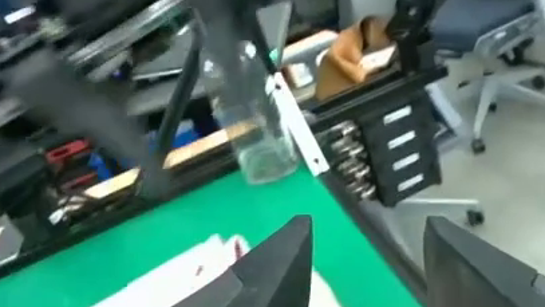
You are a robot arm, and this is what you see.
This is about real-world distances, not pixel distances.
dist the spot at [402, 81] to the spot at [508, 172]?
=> About 130.9 centimeters apart.
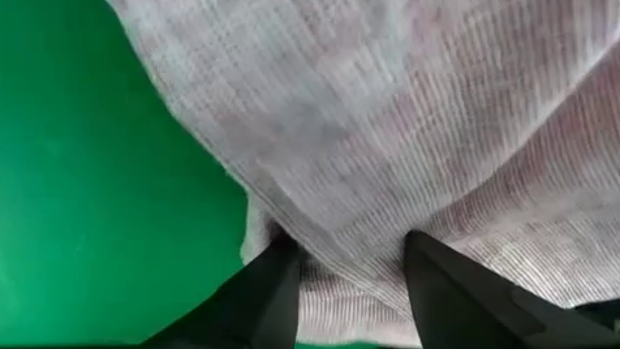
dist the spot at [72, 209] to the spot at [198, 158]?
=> About 3.1 centimeters apart.
